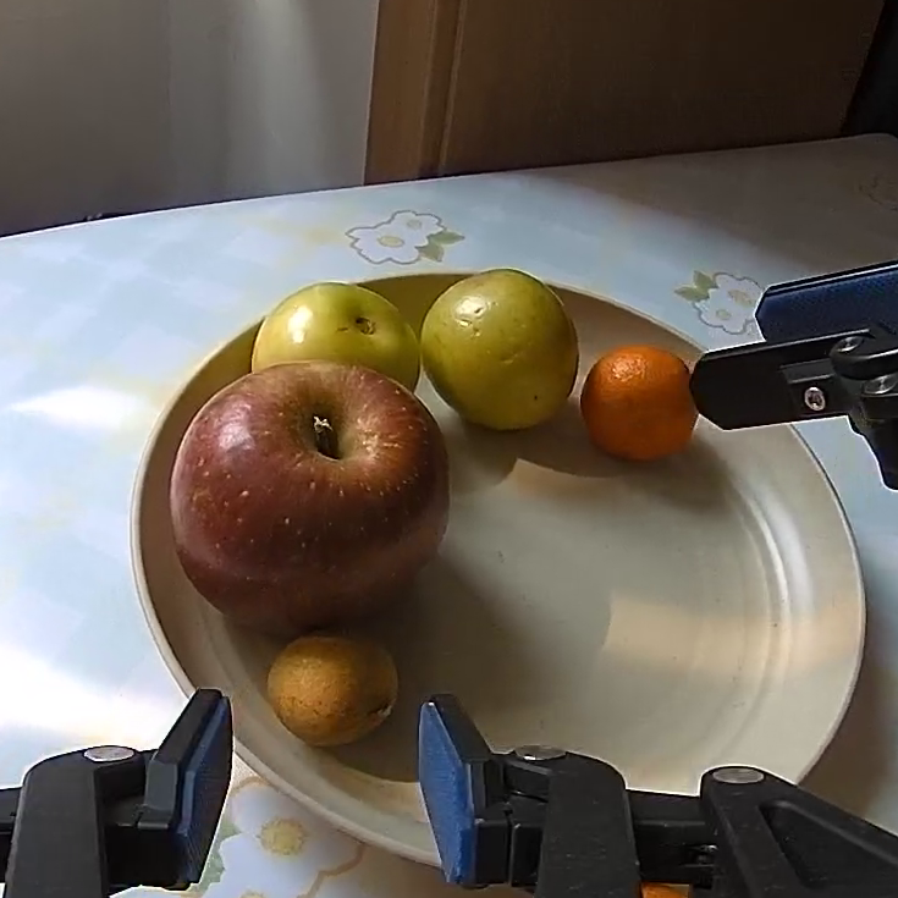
If the box drawn around the small orange citrus fruit near (639, 412) is expanded until it covers the red apple near (307, 505) too, which vertical edge of the box stays where it was, the right or left one?
right
Reading the scene left to right like a line of text, which comes first, the green apple near (347, 323) or the small orange citrus fruit near (639, 412)?
the green apple
Starting above the red apple near (307, 505), does the gripper need to move right in the image to reach the yellow-green fruit near (496, 340)?
yes
Poking the beige plate near (666, 621) so it moves away from the image's vertical centre line: right or left side?
left
